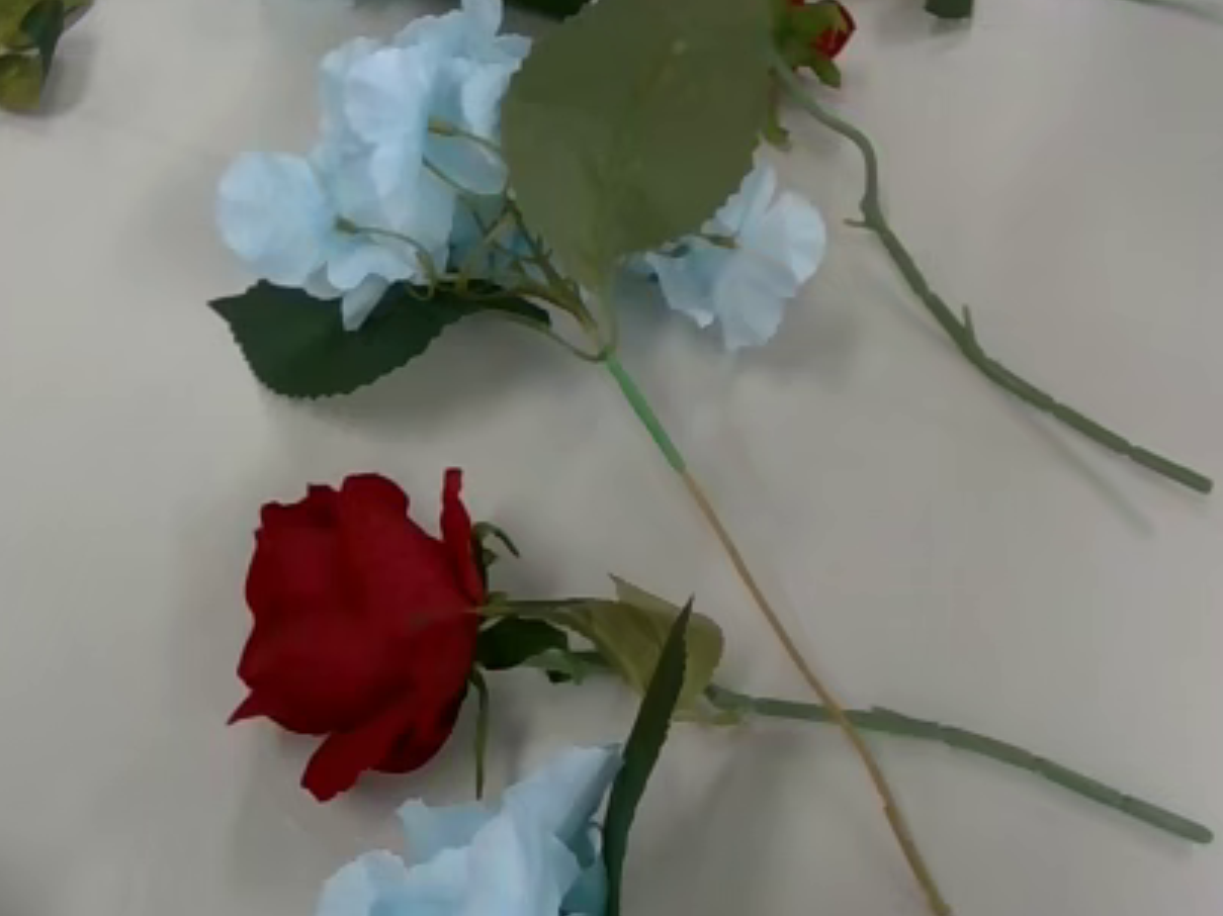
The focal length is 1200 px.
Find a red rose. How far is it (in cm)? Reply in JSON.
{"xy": [350, 617], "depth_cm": 30.0}
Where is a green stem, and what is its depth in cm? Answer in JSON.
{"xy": [963, 332], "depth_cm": 46.4}
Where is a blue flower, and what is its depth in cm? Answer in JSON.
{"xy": [745, 271], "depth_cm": 39.2}
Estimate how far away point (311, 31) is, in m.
0.465
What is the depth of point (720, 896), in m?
0.346
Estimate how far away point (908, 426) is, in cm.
43.9
